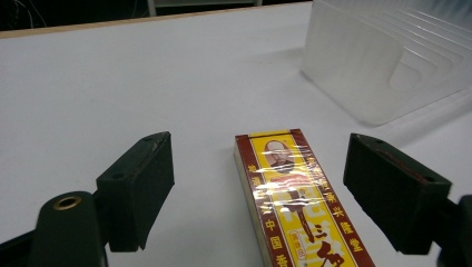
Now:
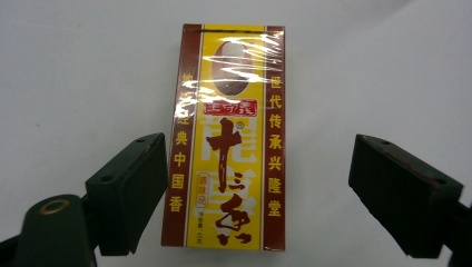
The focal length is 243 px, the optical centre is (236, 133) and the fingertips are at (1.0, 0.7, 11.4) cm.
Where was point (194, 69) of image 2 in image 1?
[254, 161]
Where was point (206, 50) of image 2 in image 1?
[257, 149]
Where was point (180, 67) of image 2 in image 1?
[244, 161]
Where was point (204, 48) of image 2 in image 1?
[255, 147]
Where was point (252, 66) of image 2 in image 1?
[291, 153]
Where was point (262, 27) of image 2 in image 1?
[286, 130]
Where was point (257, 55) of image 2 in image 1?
[292, 146]
